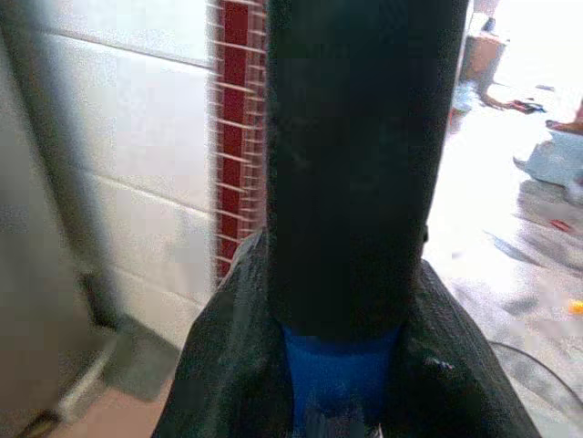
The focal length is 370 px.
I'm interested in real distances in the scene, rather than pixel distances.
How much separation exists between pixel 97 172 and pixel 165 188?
15.8 cm

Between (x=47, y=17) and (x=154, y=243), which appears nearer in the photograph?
(x=47, y=17)

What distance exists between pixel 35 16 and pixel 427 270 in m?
0.679

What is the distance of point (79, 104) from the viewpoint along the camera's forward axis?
0.595 metres

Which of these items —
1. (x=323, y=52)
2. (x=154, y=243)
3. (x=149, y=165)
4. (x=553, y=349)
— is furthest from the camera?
(x=553, y=349)

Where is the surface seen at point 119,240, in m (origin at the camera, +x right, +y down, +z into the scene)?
(-0.348, 0.055, 0.754)

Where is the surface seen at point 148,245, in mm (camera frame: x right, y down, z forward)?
(-275, 62, 718)

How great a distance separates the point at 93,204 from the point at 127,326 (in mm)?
329

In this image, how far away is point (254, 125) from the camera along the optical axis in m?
0.459

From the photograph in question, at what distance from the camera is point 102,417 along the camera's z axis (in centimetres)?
79.6

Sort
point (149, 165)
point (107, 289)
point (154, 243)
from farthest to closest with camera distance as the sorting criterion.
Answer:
point (107, 289) → point (154, 243) → point (149, 165)

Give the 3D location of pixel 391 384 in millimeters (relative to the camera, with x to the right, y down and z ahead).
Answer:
(18, 30, 65)

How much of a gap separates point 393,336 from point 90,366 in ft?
3.034

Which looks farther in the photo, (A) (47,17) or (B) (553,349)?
(B) (553,349)

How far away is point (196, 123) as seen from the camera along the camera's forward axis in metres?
0.513

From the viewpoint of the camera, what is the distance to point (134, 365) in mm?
858

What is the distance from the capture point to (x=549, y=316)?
1.154m

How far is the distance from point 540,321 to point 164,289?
3.618ft

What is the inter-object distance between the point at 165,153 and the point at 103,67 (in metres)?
0.146

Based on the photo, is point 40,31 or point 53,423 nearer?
point 40,31

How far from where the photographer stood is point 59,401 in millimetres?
758

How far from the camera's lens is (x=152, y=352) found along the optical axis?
87.7cm

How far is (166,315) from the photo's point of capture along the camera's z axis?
32.63 inches
